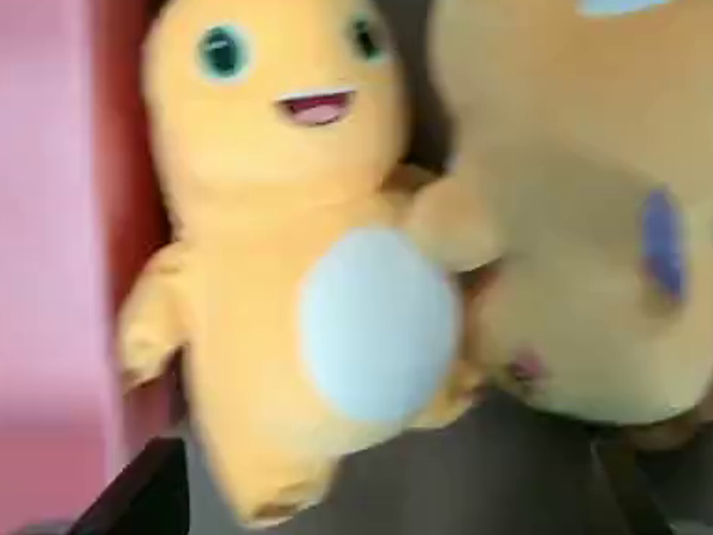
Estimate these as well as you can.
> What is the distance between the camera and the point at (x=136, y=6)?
34.6 centimeters
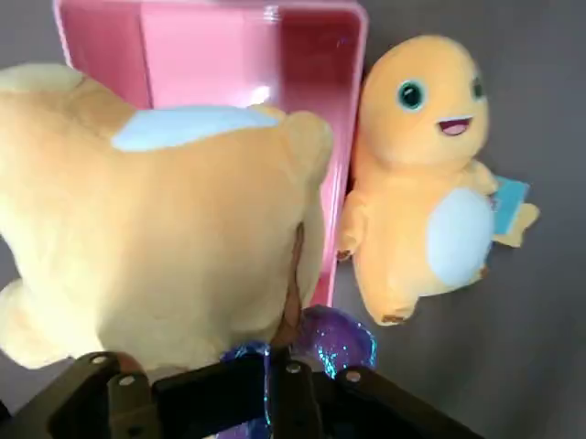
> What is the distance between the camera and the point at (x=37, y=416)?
8.6 centimeters
